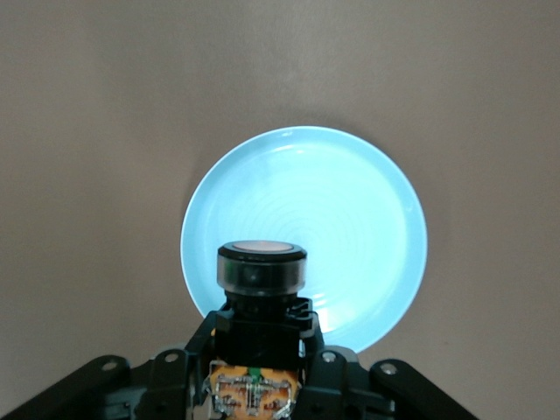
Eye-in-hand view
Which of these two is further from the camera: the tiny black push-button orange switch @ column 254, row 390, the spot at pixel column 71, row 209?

spot at pixel column 71, row 209

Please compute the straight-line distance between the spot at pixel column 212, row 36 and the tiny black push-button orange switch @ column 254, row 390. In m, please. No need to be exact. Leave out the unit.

0.23

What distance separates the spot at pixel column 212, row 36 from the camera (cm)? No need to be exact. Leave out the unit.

25

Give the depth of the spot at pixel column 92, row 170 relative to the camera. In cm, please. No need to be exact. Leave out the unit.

26

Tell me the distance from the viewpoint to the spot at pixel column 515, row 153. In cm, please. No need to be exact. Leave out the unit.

27

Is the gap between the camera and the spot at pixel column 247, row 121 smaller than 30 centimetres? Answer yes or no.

Yes

